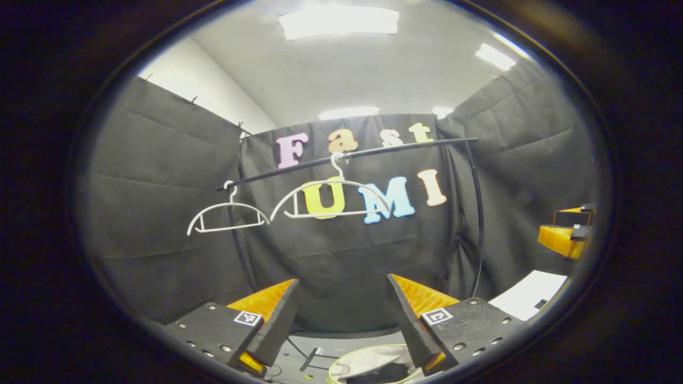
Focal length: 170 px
Which of the point at (340,89) and the point at (315,282) is the camera farther from? Use a full sentence. Ranking the point at (340,89) and the point at (315,282) by depth, the farther comes out as the point at (340,89).
Which has the lower depth value, the point at (429,215) or the point at (282,89)? Use a full sentence. Between the point at (429,215) and the point at (282,89), the one more in the foreground is the point at (429,215).
What's the depth of the point at (435,197) in this frame? Tell me briefly. The depth at the point at (435,197) is 107.3cm.
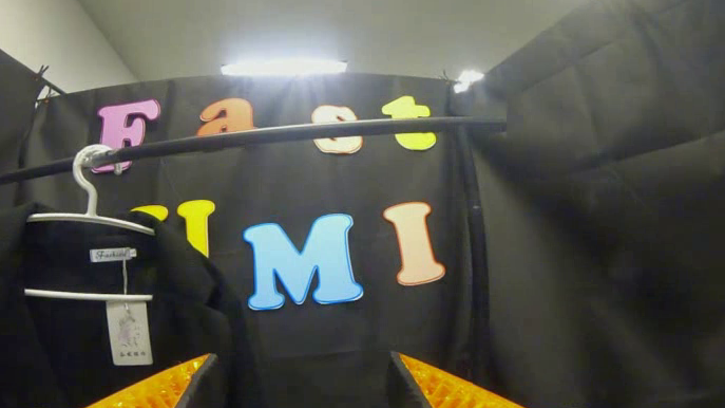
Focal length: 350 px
Which of the point at (307,118) and the jacket at pixel (50,335) is the camera farther from? Use a full sentence. Ranking the point at (307,118) and the jacket at pixel (50,335) by depth, the farther comes out as the point at (307,118).
Which has the lower depth value, the point at (438,20) or the point at (418,148)? Use a full sentence. Between the point at (438,20) and the point at (418,148), the one more in the foreground is the point at (418,148).
What's the depth of the point at (523,31) in this frame? Tell me briefly. The depth at the point at (523,31) is 255.0cm.
